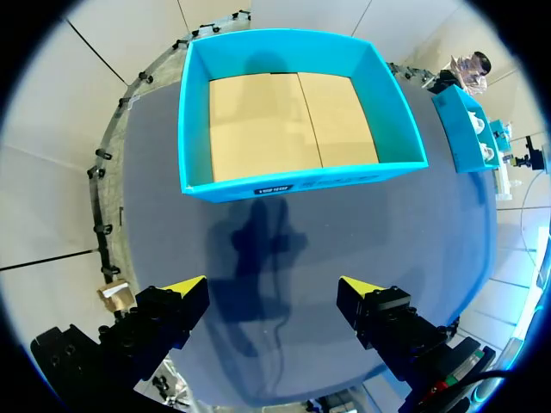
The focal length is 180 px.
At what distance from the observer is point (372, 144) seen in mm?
355

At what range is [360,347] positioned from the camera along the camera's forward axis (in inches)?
13.51

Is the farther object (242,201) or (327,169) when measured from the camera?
(242,201)

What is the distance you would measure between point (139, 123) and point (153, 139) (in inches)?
3.26

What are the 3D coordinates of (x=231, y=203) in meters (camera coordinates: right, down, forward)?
(-0.080, -0.013, 0.334)

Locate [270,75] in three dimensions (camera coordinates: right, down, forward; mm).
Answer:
(-8, -316, 341)

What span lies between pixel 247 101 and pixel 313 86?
162 mm

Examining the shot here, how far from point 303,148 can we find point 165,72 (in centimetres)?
171.5

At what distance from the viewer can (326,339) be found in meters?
0.337

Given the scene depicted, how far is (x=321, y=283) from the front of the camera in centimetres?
34.1

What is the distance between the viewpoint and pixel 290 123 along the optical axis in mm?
343

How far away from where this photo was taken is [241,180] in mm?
198

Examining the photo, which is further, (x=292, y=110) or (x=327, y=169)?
(x=292, y=110)

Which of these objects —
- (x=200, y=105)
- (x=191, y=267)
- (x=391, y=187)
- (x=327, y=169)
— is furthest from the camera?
(x=391, y=187)

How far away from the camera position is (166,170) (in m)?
0.327

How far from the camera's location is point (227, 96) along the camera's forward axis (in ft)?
1.093

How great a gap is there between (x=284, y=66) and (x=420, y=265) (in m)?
0.613

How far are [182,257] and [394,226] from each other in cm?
47.0

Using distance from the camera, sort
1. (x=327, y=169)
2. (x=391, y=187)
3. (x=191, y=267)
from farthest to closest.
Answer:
(x=391, y=187) > (x=191, y=267) > (x=327, y=169)

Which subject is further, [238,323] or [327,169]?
[238,323]

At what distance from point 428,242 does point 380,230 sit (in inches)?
7.86

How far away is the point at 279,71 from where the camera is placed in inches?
13.37

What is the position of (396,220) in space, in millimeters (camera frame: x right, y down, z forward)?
(287, 24, 358)
